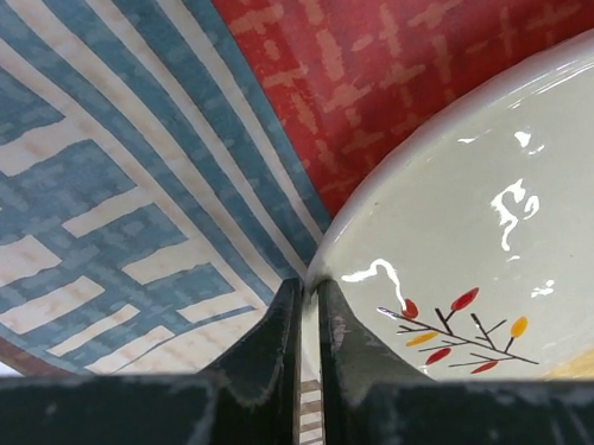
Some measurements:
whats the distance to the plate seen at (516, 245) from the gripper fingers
~2.7 inches

